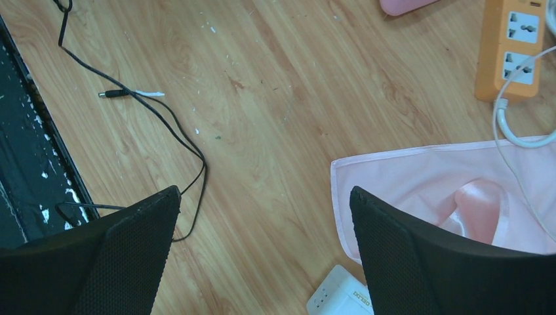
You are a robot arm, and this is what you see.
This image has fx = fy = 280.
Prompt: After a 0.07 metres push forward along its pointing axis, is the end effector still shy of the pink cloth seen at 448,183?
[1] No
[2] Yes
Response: 2

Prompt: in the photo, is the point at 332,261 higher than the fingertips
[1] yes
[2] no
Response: 2

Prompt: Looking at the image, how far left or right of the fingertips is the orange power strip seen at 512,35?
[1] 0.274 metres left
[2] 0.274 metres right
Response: 2

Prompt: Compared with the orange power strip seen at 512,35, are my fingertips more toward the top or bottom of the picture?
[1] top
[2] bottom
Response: 2

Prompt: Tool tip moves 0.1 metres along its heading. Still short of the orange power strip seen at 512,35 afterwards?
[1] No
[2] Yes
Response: 2

